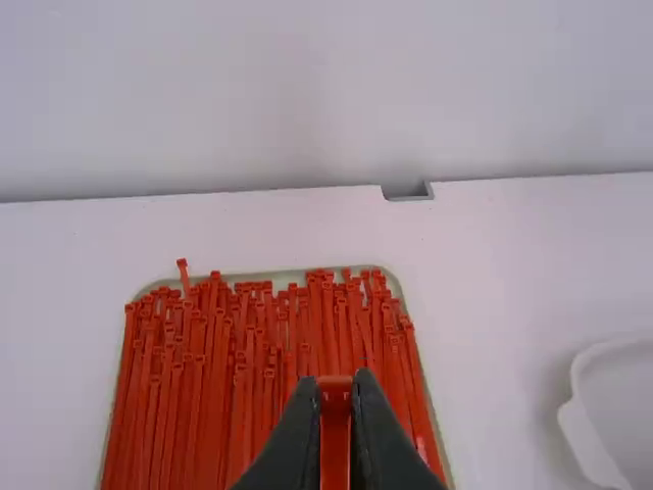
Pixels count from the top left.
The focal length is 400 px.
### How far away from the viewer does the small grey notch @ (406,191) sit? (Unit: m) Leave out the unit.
0.531

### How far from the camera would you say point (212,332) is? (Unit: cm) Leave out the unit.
35.3

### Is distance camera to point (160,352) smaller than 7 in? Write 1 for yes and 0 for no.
0

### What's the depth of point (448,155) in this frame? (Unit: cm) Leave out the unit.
51.2

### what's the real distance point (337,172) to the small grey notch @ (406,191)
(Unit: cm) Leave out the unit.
9.8

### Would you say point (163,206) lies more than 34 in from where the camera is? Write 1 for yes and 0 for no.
0

